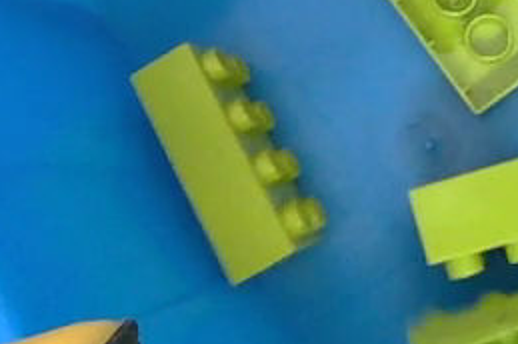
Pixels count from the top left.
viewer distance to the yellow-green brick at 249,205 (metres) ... 0.206
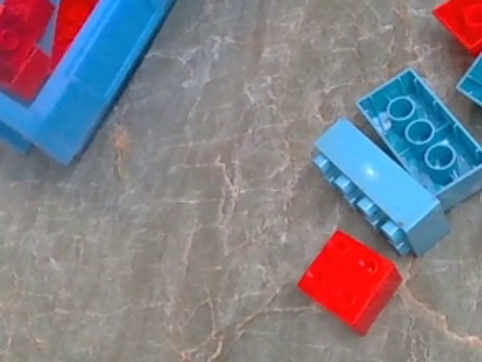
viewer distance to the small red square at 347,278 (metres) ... 0.276
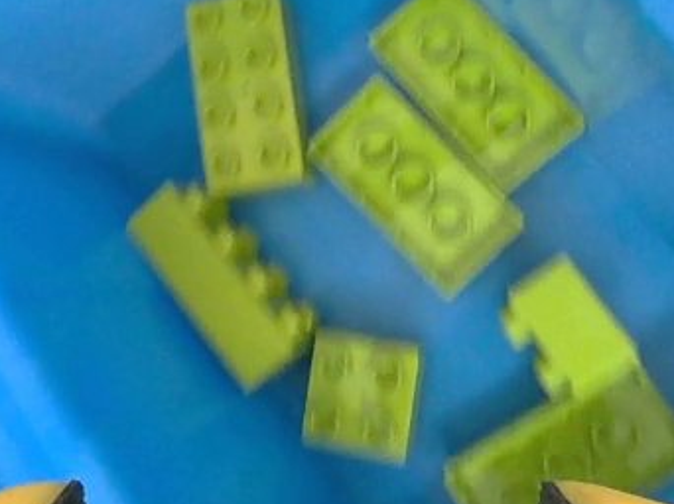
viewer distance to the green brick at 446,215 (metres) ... 0.234
